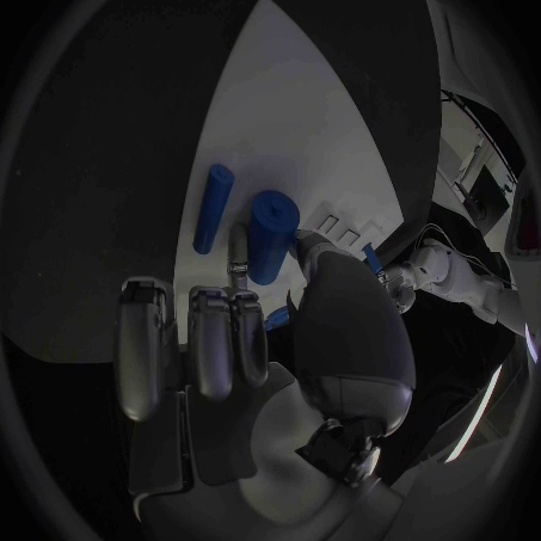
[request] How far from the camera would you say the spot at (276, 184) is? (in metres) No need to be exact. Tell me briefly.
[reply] Looks like 0.10 metres.
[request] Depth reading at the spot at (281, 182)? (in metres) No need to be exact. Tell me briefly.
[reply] Somewhere near 0.10 metres.
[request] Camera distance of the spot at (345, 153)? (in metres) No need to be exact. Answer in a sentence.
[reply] It's about 0.09 metres away.
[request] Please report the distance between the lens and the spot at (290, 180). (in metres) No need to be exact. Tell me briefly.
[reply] 0.10 metres.
